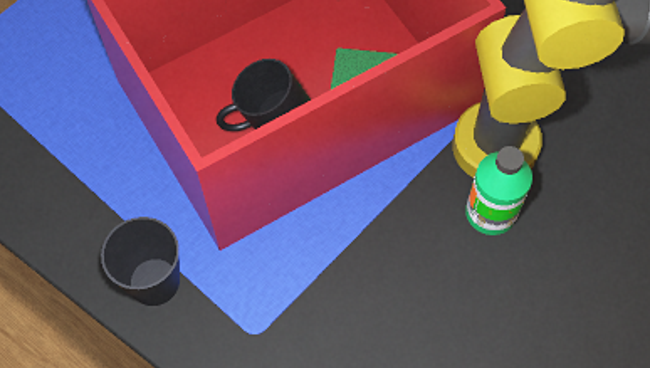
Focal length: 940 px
i need the depth for the bottle at (x=499, y=190)
=> ~110.3 centimeters.
Work out how far pixel (x=281, y=180) is from the camera's viewpoint.
=> ~112.4 centimeters.
The bottle at (x=499, y=190) and the mug at (x=262, y=94): distance?
=> ~33.7 centimeters.
Pixel (x=177, y=111) — depth?
=> ~128.0 centimeters.
Work out how far the cup at (x=143, y=259) is from pixel (x=217, y=346).
=> ~14.8 centimeters.
Tell me the distance between the camera and pixel (x=217, y=346).
=> ~113.6 centimeters.
What's the distance to the mug at (x=262, y=94) from the camera position?
=> ~123.3 centimeters.
Please tell me the depth of pixel (x=227, y=4) as seen from the camera.
=> ~128.5 centimeters.
